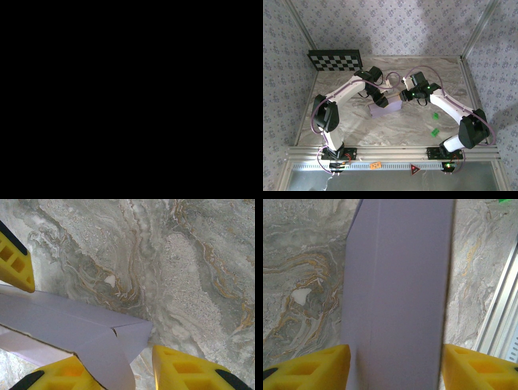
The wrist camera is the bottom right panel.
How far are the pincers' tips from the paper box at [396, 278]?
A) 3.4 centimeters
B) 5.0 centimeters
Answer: B) 5.0 centimeters
